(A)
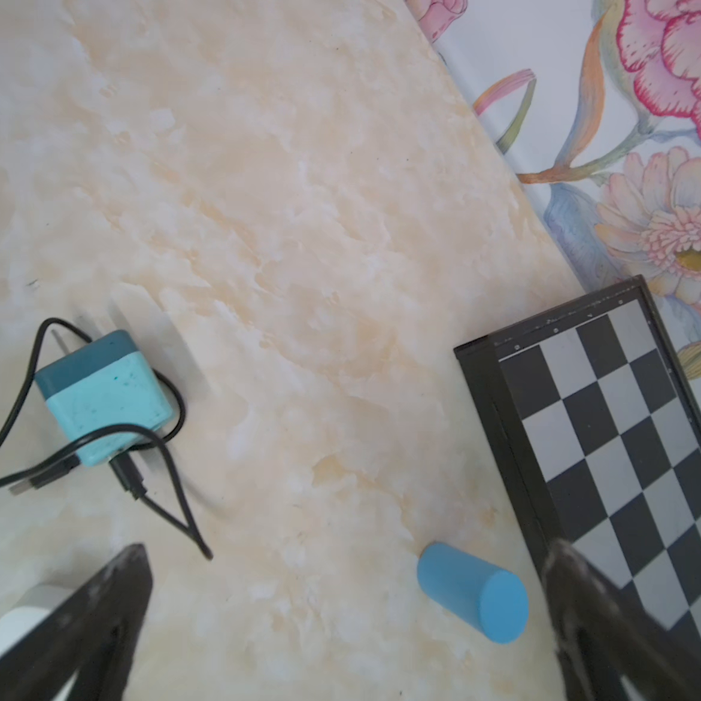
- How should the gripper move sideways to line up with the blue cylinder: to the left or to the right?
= right
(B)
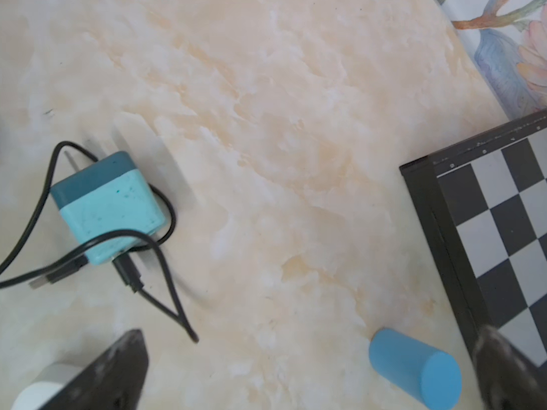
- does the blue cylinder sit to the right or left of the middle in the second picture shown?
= right
